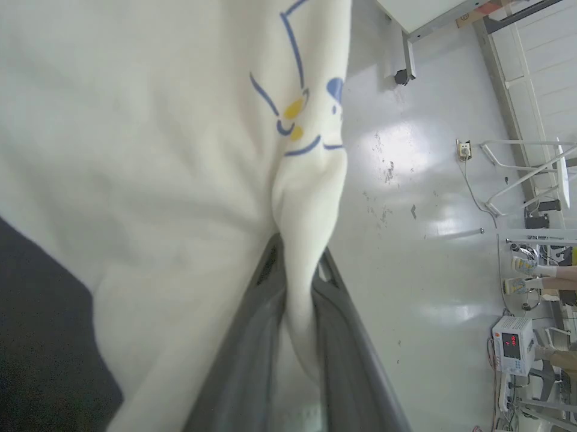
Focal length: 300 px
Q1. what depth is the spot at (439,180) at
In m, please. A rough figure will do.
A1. 1.34 m.

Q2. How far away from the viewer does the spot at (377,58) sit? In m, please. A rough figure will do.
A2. 1.11 m.

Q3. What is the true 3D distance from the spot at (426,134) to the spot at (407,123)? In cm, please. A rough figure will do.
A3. 15 cm.

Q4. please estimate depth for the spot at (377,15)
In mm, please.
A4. 1156 mm.

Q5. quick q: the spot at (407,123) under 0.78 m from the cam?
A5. No.

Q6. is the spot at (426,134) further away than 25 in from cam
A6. Yes.

